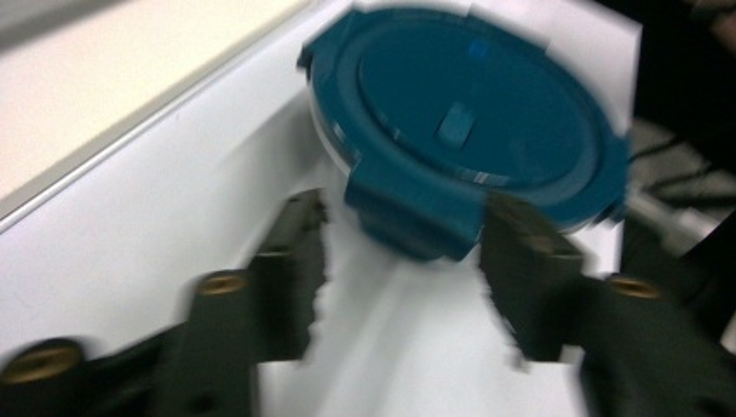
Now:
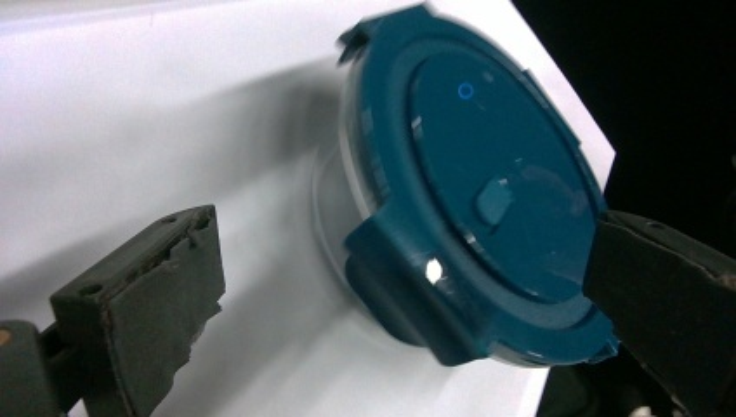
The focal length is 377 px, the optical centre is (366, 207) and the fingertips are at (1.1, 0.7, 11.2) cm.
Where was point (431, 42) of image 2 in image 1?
[369, 32]
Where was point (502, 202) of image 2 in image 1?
[465, 122]
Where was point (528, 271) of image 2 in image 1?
[510, 166]
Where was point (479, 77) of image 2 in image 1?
[419, 38]
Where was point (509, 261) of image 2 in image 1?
[485, 164]
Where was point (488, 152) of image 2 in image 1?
[443, 90]
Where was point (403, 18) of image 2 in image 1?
[338, 27]
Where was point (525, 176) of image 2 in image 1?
[483, 95]
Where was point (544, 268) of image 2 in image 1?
[527, 155]
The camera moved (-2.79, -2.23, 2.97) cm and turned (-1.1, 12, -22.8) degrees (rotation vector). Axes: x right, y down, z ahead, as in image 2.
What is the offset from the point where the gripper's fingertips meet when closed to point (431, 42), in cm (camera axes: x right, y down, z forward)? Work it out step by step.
In image 1: (369, 32)
Lens distortion: small
Without the rotation = (369, 32) rotated by (1.1, -12, 22.8) degrees = (361, 23)
Shift in x = 361 - 431 = -70 px
Pixels from centre = 361 - 366 = -5 px
Depth = (focal length * move right - pixels from centre * move ahead) / shift = (377 * (-2.79) - (-5) * 2.97) / (-70) = (-1051.83 - (-14.85)) / (-70) = -1036.98 / (-70) = 14.8 cm
Right of the camera = (x - centre x) * depth / focal length = (431 - 366) * 14.8 / 377 = 2.6 cm
Down from the camera = (y - centre y) * depth / focal length = (42 - 207) * 14.8 / 377 = -6.5 cm
From the fingertips = (right, down, depth) - fingertips = (2.6, -6.5, 14.8) - (1.1, 0.7, 11.2) = (1.5, -7.2, 3.6) cm
Between the fingers? no
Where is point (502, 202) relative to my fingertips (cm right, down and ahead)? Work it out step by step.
In image 1: (465, 122)
Lens distortion: small
Without the rotation = (465, 122) rotated by (1.1, -12, 22.8) degrees = (411, 146)
Shift in x = 411 - 502 = -91 px
Pixels from centre = 411 - 366 = 45 px
Depth = (focal length * move right - pixels from centre * move ahead) / shift = (377 * (-2.79) - 45 * 2.97) / (-91) = (-1051.83 - 133.65) / (-91) = -1185.48 / (-91) = 13.0 cm
Right of the camera = (x - centre x) * depth / focal length = (502 - 366) * 13.0 / 377 = 4.7 cm
Down from the camera = (y - centre y) * depth / focal length = (202 - 207) * 13.0 / 377 = -0.2 cm
From the fingertips = (right, down, depth) - fingertips = (4.7, -0.2, 13.0) - (1.1, 0.7, 11.2) = (3.6, -0.9, 1.8) cm
Between the fingers? no
